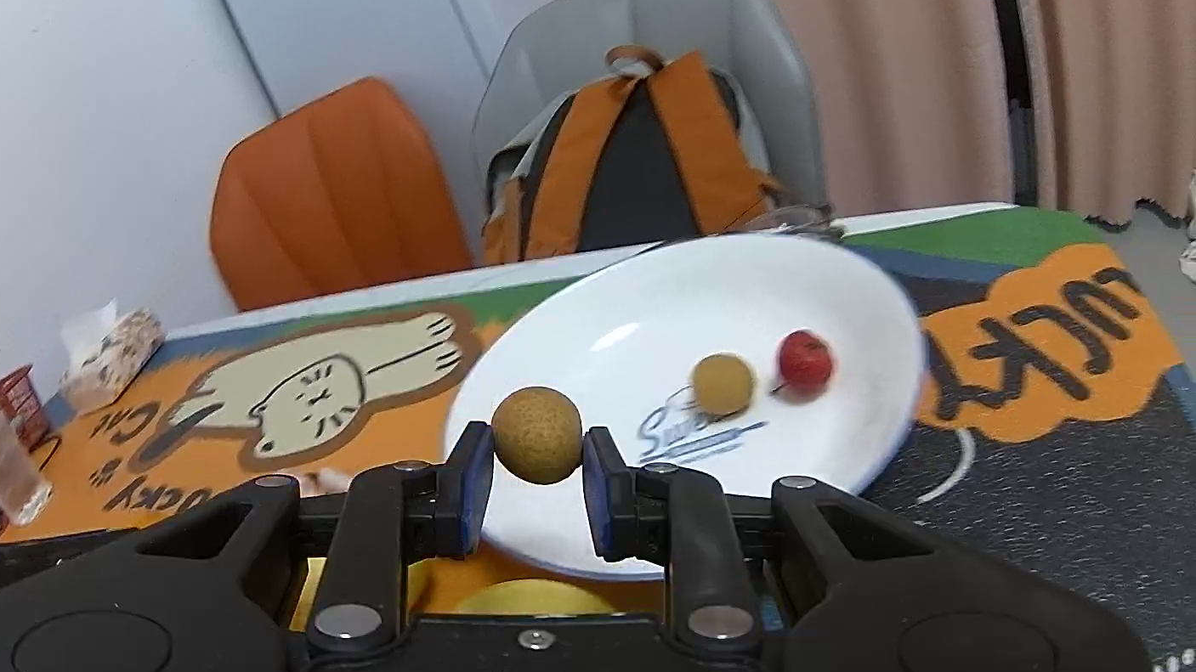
The width of the small round tan fruit located at (539, 432) is 1.7 cm.
Going straight from the small red fruit located at (803, 356) to the white plate located at (619, 341) covers 10.7 cm.
